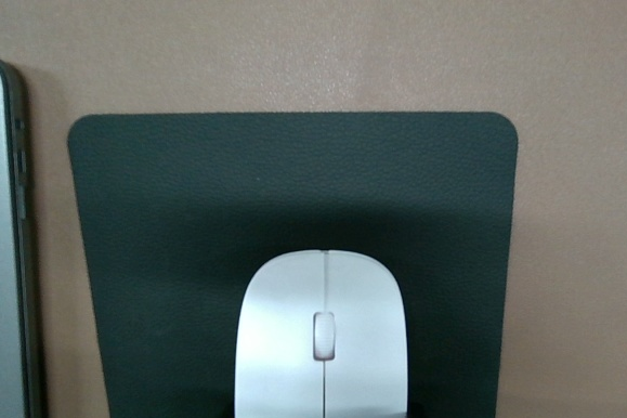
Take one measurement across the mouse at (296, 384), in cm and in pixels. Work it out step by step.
Physical span ≈ 5.7 cm
Edges: (234, 384), (406, 384)
Span in the image = 406 - 234 = 172 px
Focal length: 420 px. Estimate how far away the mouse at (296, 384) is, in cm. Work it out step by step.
Distance from the camera = focal length × physical span / span in the image = 420 × 5.7 / 172 = 13.9 cm
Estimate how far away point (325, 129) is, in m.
0.149
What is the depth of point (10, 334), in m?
0.155
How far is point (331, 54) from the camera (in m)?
0.144
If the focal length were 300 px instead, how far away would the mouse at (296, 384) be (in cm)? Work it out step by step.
Distance from the camera = focal length × physical span / span in the image = 300 × 5.7 / 172 = 9.9 cm
